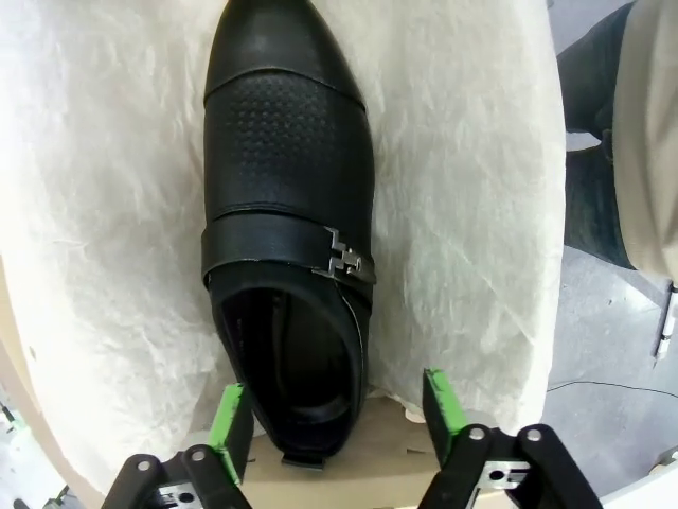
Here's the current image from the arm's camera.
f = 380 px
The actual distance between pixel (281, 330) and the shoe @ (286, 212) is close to 6.5 cm.
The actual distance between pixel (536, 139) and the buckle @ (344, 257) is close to 10.0 cm.
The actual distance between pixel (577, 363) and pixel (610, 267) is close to 39.6 cm.
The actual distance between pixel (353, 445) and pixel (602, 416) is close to 170.6 cm.
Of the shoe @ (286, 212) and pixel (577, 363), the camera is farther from pixel (577, 363).
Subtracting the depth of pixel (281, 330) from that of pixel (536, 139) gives -8.5 cm.
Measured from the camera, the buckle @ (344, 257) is 18.0 cm away.
